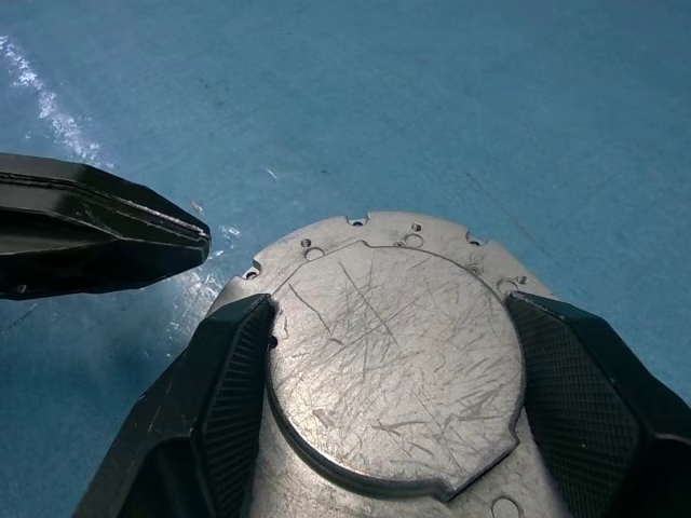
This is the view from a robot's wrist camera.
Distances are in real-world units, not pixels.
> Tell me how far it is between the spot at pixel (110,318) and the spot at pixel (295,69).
Approximately 16.0 centimetres
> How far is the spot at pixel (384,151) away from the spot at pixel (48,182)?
Approximately 13.7 centimetres
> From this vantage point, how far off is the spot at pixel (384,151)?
Approximately 19.7 centimetres
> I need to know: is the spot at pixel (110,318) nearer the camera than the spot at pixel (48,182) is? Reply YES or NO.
NO
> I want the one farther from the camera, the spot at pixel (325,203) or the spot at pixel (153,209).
The spot at pixel (325,203)
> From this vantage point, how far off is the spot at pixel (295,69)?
Approximately 23.2 centimetres
